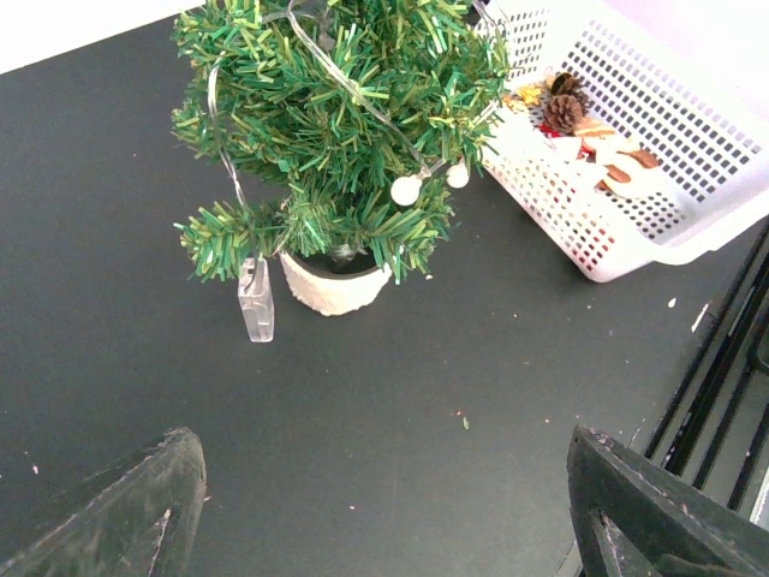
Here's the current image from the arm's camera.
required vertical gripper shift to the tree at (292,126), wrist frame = Up by 1.7 inches
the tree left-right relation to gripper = Left
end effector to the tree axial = 6.9 inches
